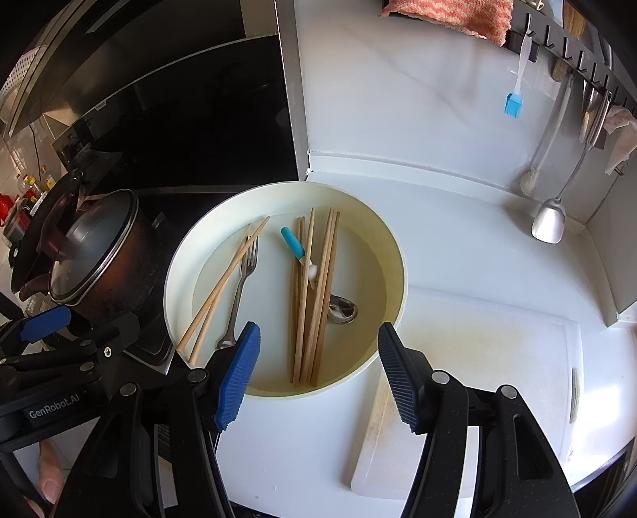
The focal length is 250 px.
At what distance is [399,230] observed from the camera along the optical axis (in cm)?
38.7

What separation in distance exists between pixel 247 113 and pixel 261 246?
0.716 ft

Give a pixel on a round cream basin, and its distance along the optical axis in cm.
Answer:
(382,239), 30.9 cm

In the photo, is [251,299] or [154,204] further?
[154,204]

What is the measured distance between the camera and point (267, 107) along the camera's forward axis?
320 millimetres

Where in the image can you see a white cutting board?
(490, 383)

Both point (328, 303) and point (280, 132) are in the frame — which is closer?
point (328, 303)

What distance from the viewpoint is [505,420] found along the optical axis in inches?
1.74

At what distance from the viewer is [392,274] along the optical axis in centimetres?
28.9

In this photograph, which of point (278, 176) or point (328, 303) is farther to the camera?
point (278, 176)

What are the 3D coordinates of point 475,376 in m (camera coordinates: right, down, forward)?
(0.198, 0.145, 0.238)

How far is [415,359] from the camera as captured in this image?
82mm

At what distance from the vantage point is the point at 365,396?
24.8 cm

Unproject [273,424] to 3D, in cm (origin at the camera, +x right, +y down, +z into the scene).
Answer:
(-5.3, 19.1, 23.5)

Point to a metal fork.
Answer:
(240, 291)

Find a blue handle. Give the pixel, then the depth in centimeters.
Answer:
(296, 247), 32.4 centimeters

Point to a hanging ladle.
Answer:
[550, 223]

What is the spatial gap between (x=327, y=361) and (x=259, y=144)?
1.152ft

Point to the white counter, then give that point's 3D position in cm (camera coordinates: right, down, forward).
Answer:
(458,247), at (23.2, -2.2, 36.3)

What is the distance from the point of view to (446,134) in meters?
0.36

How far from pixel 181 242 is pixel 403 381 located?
0.31 metres

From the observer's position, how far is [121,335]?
0.10 m

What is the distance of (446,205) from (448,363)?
0.30 meters
